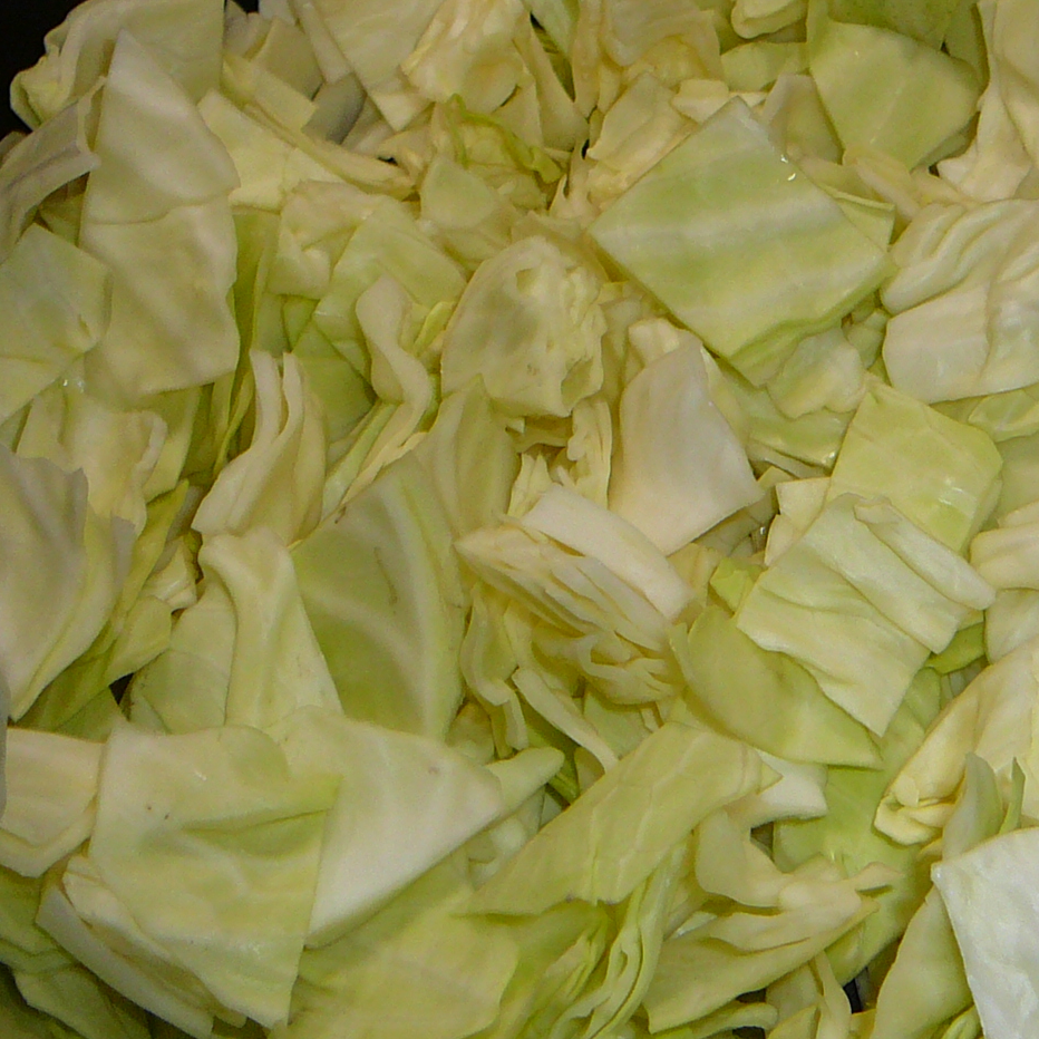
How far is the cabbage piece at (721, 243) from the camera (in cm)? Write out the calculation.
Edges: (668, 153), (837, 324)
Physical size ≈ 3.7 cm
Size in the image = √((837 - 668)² + (324 - 153)²) = 240 px
Focal length ≈ 2700 px
Distance from the camera = focal length × physical size / size in the image = 2700 × 3.7 / 240 = 41.6 cm
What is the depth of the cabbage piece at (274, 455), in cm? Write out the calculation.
Edges: (294, 354), (233, 534)
Physical size ≈ 2.9 cm
Size in the image = √((294 - 233)² + (534 - 354)²) = 190 px
Distance from the camera = focal length × physical size / size in the image = 2700 × 2.9 / 190 = 41.2 cm
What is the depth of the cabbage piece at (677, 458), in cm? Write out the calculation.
Edges: (637, 374), (705, 532)
Physical size ≈ 2.6 cm
Size in the image = √((705 - 637)² + (532 - 374)²) = 172 px
Distance from the camera = focal length × physical size / size in the image = 2700 × 2.6 / 172 = 40.8 cm
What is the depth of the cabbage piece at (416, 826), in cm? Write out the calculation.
Edges: (308, 941), (557, 756)
Physical size ≈ 4.3 cm
Size in the image = √((557 - 308)² + (941 - 756)²) = 310 px
Distance from the camera = focal length × physical size / size in the image = 2700 × 4.3 / 310 = 37.5 cm
